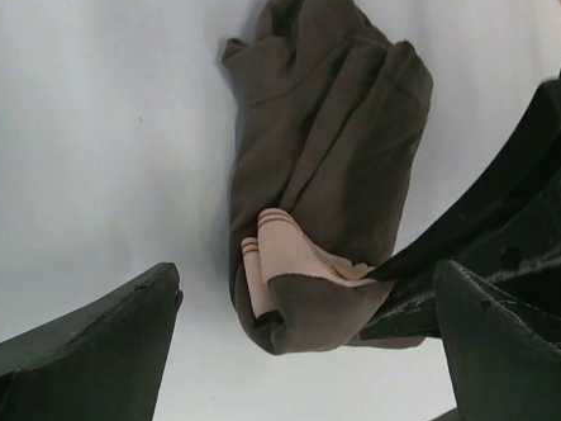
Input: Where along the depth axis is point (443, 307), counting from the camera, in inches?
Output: 5.3 inches
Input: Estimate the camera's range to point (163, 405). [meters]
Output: 0.199 meters
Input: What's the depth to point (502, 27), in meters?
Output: 0.319 meters
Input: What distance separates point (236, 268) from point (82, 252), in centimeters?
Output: 6.2 centimeters
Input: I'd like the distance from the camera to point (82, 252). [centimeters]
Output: 18.5 centimeters
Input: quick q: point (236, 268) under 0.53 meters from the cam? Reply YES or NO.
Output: YES
